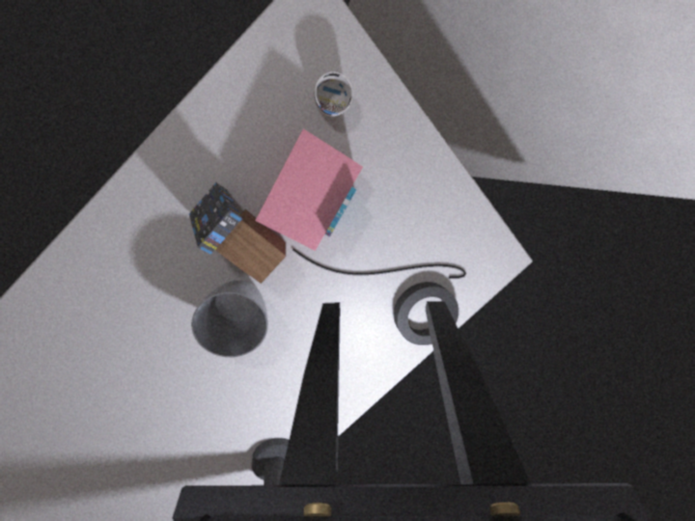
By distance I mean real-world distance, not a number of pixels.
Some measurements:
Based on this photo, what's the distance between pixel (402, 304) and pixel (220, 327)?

approximately 295 mm

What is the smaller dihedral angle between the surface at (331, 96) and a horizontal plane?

approximately 0°

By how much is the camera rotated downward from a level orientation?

approximately 70°

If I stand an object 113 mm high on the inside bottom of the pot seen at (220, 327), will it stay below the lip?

no

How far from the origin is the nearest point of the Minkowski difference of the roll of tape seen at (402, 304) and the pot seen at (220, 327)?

approximately 218 mm

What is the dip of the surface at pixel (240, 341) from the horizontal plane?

approximately 81°

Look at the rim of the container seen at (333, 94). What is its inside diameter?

approximately 47 mm

